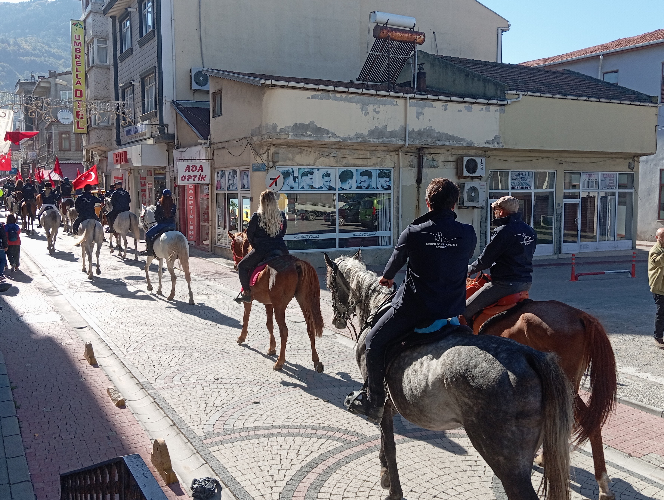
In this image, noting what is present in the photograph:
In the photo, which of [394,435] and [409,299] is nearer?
[409,299]

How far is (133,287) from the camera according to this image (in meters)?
14.0

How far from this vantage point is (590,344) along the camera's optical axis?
479cm

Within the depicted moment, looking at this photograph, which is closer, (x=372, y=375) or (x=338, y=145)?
(x=372, y=375)

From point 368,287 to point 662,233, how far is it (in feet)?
19.9

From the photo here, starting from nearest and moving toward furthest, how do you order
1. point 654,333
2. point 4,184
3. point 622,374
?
point 622,374 → point 654,333 → point 4,184

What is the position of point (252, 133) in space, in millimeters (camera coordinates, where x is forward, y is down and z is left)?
(16256, -3315, 2252)

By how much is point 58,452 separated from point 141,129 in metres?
22.6

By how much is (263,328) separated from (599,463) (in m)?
6.56

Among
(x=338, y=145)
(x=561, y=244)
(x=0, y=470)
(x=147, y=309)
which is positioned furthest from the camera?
(x=561, y=244)

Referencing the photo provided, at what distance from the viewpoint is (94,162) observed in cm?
3674

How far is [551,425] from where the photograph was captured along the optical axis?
3311 mm

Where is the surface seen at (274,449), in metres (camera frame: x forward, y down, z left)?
(5.46, 1.90, 0.55)

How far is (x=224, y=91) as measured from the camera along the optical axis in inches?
718

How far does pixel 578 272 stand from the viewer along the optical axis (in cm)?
1696

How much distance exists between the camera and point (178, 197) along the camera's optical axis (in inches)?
943

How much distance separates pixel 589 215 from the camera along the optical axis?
70.3 feet

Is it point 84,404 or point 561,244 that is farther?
point 561,244

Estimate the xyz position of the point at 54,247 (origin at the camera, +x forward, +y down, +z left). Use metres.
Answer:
(20.80, -0.09, 10.02)

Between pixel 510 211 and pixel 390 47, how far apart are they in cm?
1650

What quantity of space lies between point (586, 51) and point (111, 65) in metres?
25.6

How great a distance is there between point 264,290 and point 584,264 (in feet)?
46.4

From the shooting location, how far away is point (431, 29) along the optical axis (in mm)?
27299
